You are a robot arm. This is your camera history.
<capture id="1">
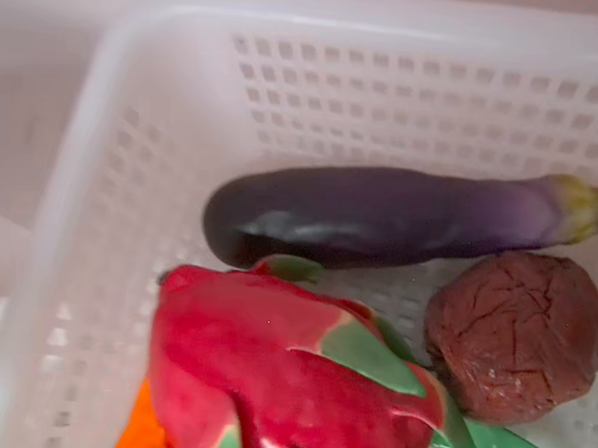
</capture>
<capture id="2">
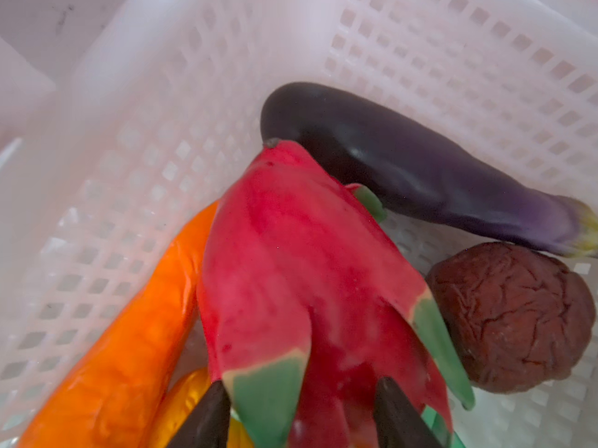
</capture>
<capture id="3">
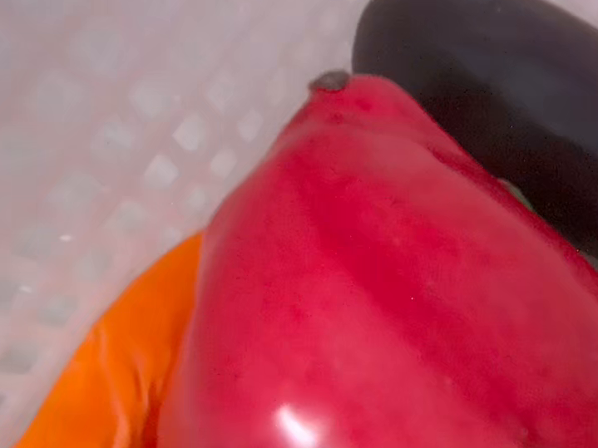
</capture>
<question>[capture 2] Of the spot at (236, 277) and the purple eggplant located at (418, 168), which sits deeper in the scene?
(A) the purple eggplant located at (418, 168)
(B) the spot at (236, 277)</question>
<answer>A</answer>
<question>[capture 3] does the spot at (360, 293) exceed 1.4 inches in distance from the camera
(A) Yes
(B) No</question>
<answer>A</answer>
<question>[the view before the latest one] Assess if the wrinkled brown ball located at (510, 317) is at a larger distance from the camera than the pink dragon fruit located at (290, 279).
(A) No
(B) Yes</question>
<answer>B</answer>
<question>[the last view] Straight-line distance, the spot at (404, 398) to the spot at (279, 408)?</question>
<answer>0.6 inches</answer>
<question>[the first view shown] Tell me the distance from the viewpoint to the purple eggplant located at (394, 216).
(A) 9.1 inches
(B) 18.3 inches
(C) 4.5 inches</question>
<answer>A</answer>
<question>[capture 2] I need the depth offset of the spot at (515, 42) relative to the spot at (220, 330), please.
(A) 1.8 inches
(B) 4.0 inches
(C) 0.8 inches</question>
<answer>A</answer>
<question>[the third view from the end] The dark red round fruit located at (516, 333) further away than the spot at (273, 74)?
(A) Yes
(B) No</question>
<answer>B</answer>
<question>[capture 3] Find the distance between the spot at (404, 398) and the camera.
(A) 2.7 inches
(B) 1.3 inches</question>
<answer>A</answer>
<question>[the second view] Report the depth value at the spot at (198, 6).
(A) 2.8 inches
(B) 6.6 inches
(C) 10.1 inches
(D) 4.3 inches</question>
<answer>D</answer>
